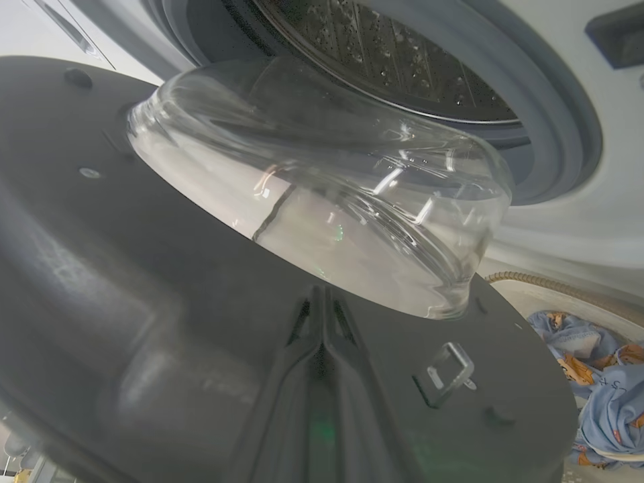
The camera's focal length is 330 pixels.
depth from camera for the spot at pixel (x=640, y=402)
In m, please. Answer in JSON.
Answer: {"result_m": 0.328}
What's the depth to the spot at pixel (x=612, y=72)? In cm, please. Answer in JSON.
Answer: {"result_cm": 9.7}
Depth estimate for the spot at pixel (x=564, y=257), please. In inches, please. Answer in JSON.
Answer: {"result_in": 12.8}
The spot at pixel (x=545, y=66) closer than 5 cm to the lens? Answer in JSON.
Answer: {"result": false}
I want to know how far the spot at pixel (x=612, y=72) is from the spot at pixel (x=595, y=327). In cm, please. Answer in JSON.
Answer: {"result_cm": 42.0}
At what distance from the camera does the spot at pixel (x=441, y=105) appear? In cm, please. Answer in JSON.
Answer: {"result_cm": 36.4}
